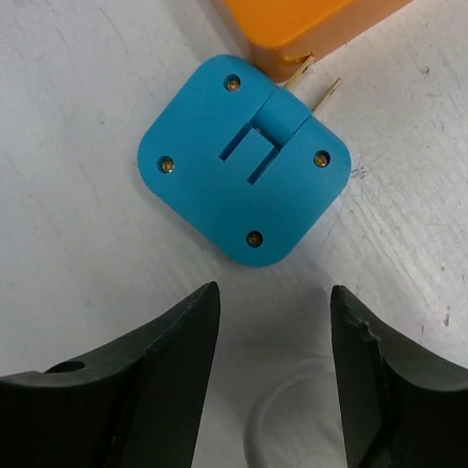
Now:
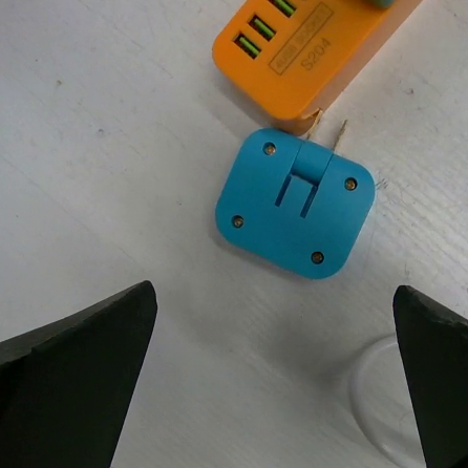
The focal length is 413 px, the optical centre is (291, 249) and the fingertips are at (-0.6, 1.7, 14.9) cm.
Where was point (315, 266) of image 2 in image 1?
[249, 248]
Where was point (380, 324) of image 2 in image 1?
[309, 341]
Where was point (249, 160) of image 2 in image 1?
[202, 90]
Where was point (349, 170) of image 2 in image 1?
[325, 142]
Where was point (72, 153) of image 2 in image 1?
out of view
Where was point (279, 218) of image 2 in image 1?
[220, 176]
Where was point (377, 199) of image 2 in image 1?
[348, 189]
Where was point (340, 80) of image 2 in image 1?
[345, 25]
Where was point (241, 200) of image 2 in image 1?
[178, 139]
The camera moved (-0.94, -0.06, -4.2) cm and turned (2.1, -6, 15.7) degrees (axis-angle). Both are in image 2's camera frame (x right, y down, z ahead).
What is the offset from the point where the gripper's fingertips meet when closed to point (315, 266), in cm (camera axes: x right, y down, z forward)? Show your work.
Match in image 1: (249, 248)
Lens distortion: small
Corrected for the turn = (249, 248) rotated by (-2.1, 6, -15.7) degrees = (295, 268)
Parallax in x = 295 - 315 = -20 px
Pixels from centre = 295 - 291 = 4 px
Depth = (focal length · move right - pixels from centre · move ahead) / parallax = (413 · (-0.94) - 4 · (-4.2)) / (-20) = (-388.22 - (-16.8)) / (-20) = -371.42 / (-20) = 18.6 cm
Right of the camera = (x - centre x) · depth / focal length = (315 - 291) · 18.6 / 413 = 1.1 cm
Down from the camera = (y - centre y) · depth / focal length = (266 - 249) · 18.6 / 413 = 0.8 cm
From the fingertips = (right, down, depth) - fingertips = (1.1, 0.8, 18.6) - (-0.6, 1.7, 14.9) = (1.7, -0.9, 3.7) cm
Would closing now pinch that exact spot? no
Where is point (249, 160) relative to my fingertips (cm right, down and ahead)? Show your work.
Match in image 1: (202, 90)
Lens distortion: small
Corrected for the turn = (202, 90) rotated by (-2.1, 6, -15.7) degrees = (211, 133)
Parallax in x = 211 - 249 = -38 px
Pixels from centre = 211 - 291 = -80 px
Depth = (focal length · move right - pixels from centre · move ahead) / parallax = (413 · (-0.94) - (-80) · (-4.2)) / (-38) = (-388.22 - 336) / (-38) = -724.22 / (-38) = 19.1 cm
Right of the camera = (x - centre x) · depth / focal length = (249 - 291) · 19.1 / 413 = -1.9 cm
Down from the camera = (y - centre y) · depth / focal length = (160 - 249) · 19.1 / 413 = -4.1 cm
From the fingertips = (right, down, depth) - fingertips = (-1.9, -4.1, 19.1) - (-0.6, 1.7, 14.9) = (-1.3, -5.8, 4.2) cm
Would closing now pinch that exact spot? no
